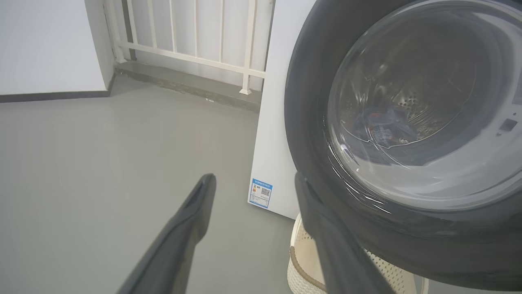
For a loop over y counting down from height-1 in top-left-origin pixel coordinates, which is reached first, the blue label sticker at (x=262, y=189) or the white railing at (x=120, y=44)?
The blue label sticker.
Which is safer from a crop that removes the bottom part of the photo, the white railing at (x=120, y=44) or the blue label sticker at (x=262, y=189)?
The white railing.
Suppose something hits the white railing at (x=120, y=44) on the side next to the blue label sticker at (x=262, y=189). Does the white railing at (x=120, y=44) move right or left in the image?
Left.
Which direction should a lid resting on the white railing at (x=120, y=44) be shifted in the image to cover the blue label sticker at (x=262, y=189) instead, right or left?
Right.
If an ultrasonic sensor beside the lens pinged both, which echo would return first: the blue label sticker at (x=262, y=189) or the white railing at (x=120, y=44)?
The blue label sticker.
